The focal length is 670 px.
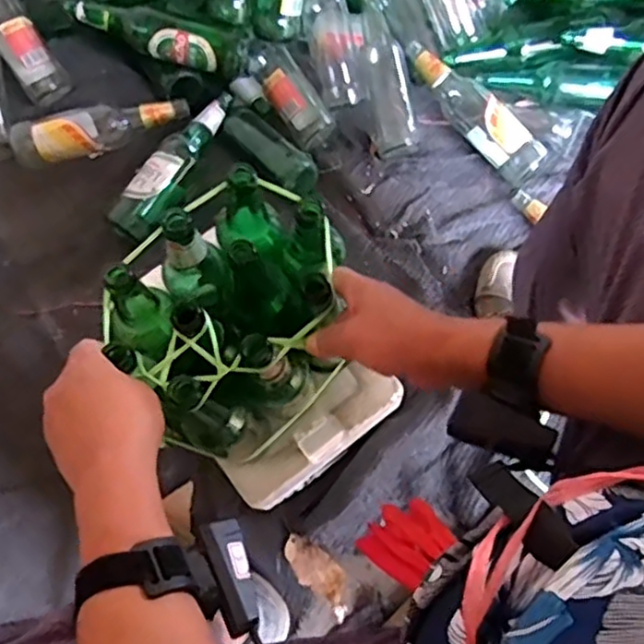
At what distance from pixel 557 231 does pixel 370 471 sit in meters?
0.379

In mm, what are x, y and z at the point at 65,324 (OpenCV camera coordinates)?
(-363, 3, 941)

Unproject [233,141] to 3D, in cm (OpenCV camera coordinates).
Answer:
(-13.2, -27.1, 100.1)

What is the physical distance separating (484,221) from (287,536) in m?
0.531

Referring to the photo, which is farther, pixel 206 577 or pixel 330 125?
pixel 330 125

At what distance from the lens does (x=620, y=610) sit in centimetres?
27.3

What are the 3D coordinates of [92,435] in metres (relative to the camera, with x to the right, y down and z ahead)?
(-0.153, 0.076, 0.445)

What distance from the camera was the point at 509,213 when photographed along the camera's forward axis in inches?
39.28

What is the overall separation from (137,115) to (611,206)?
0.713 m

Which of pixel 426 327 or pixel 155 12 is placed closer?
pixel 426 327

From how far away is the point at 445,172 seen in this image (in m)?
1.017

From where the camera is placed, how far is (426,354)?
48.2 cm

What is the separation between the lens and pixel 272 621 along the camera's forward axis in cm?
78.0

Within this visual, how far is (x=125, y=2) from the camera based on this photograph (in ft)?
3.093

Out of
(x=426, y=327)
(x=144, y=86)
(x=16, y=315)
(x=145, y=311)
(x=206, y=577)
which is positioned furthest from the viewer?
(x=144, y=86)

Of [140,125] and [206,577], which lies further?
[140,125]

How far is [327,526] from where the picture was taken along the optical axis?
2.743 feet

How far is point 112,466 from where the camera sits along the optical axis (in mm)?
424

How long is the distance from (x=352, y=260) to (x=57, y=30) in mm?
610

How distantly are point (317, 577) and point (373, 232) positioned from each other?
0.488 meters

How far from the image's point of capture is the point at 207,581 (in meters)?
0.412

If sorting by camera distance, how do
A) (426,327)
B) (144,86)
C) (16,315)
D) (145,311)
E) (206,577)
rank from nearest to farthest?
(206,577) → (426,327) → (145,311) → (16,315) → (144,86)

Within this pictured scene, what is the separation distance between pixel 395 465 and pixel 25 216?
2.161 ft
